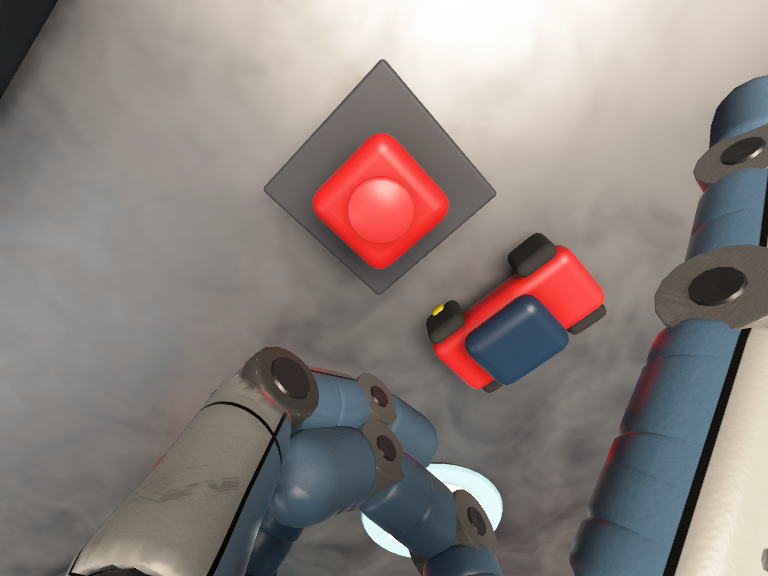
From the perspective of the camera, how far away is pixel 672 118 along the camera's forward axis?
22.6cm

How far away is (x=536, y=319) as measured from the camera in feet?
0.76

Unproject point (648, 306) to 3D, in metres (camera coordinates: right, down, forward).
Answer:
(0.175, 0.012, 0.278)

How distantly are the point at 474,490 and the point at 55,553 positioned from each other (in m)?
0.39

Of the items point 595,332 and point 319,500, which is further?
point 595,332

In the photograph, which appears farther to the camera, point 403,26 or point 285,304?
point 285,304

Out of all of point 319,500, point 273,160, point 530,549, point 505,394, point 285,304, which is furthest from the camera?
point 530,549

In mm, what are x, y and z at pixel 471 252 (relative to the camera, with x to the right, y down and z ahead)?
(54, -22, 259)

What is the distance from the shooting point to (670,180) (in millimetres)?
240

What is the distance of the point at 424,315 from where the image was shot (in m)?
0.28

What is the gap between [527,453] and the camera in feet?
1.11

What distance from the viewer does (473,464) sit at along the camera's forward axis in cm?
34.3

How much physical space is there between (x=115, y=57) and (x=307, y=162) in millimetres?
117

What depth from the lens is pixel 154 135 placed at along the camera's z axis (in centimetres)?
22.7

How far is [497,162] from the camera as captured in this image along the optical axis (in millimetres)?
235

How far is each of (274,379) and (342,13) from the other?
198 millimetres

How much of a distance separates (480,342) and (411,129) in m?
0.12

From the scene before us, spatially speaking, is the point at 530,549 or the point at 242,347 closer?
the point at 242,347

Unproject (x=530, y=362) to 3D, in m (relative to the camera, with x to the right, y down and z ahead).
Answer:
(0.085, 0.043, 0.243)

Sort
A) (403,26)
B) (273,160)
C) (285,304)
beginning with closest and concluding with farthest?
(403,26), (273,160), (285,304)

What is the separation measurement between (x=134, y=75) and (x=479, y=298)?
230 mm

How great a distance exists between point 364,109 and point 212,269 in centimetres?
14.4

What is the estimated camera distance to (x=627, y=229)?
0.831 ft
